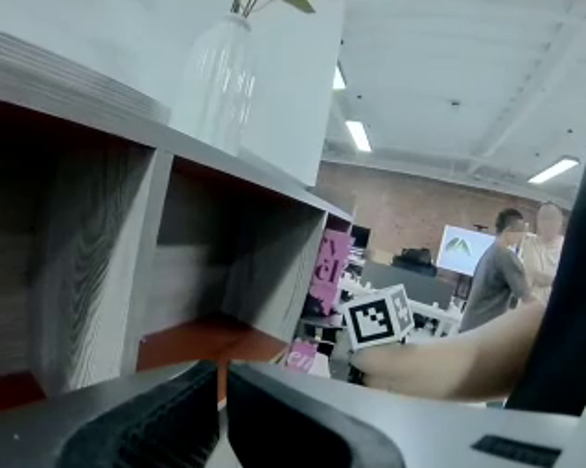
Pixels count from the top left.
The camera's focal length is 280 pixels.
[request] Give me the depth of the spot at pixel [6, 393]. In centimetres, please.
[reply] The spot at pixel [6, 393] appears at a camera distance of 12.4 centimetres.
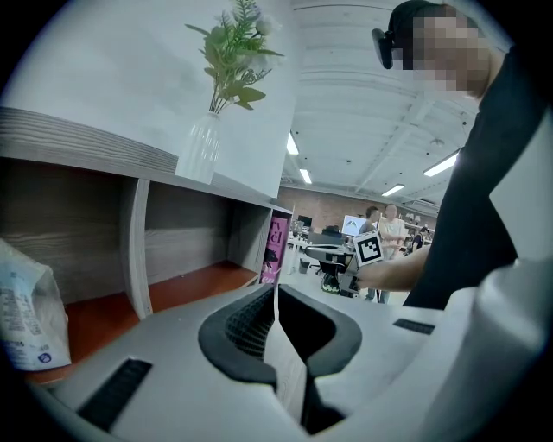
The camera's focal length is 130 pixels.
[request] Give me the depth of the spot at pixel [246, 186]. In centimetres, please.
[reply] The spot at pixel [246, 186] appears at a camera distance of 43.3 centimetres.
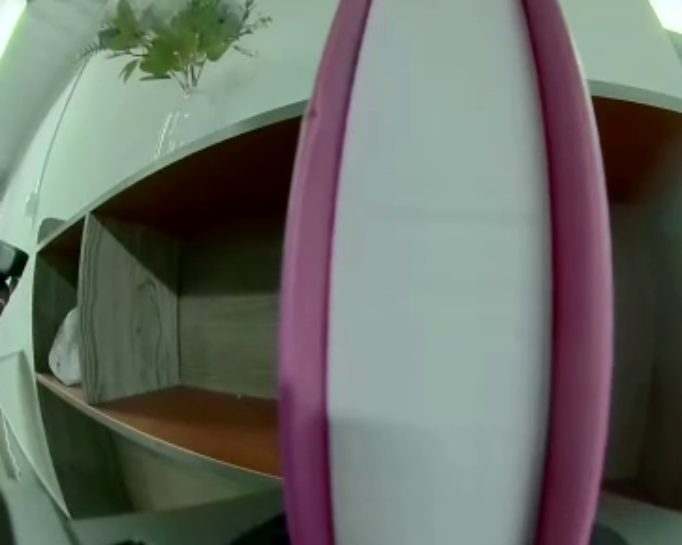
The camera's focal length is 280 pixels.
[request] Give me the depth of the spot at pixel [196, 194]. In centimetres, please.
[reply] The spot at pixel [196, 194] appears at a camera distance of 27.3 centimetres.
